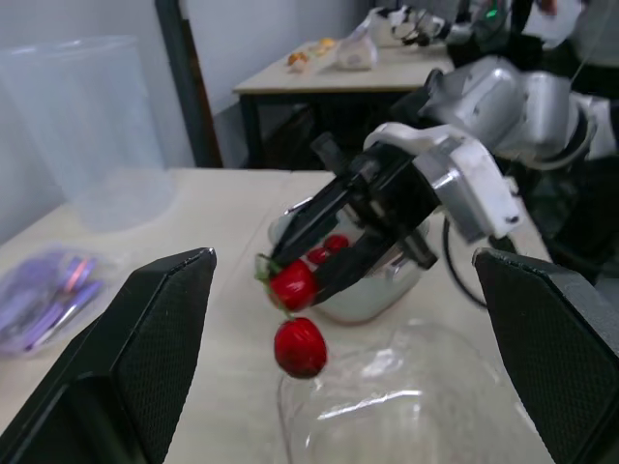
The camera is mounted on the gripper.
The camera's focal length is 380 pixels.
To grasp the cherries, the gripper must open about 2.4cm.
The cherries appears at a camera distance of 19.6cm.
